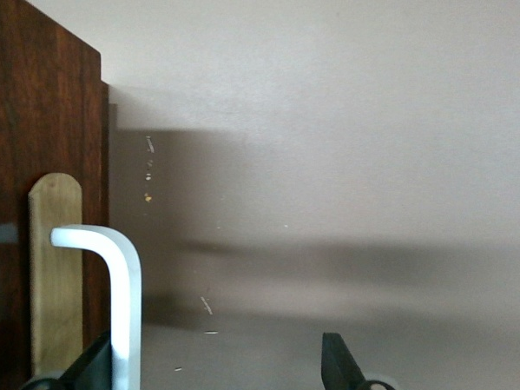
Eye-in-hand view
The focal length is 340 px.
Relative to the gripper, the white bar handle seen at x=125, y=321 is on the left.
